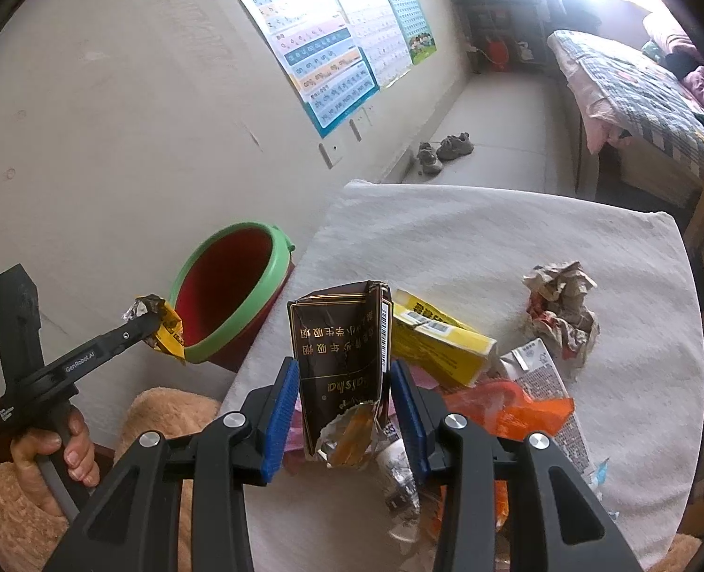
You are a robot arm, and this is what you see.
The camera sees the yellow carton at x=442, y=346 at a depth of 216 millimetres.
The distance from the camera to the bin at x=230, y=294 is 533 millimetres.
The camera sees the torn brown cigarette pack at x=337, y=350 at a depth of 118 millimetres.
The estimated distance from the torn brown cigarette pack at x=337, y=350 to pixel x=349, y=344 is 5 millimetres.
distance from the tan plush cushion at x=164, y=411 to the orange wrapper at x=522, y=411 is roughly 332 millimetres
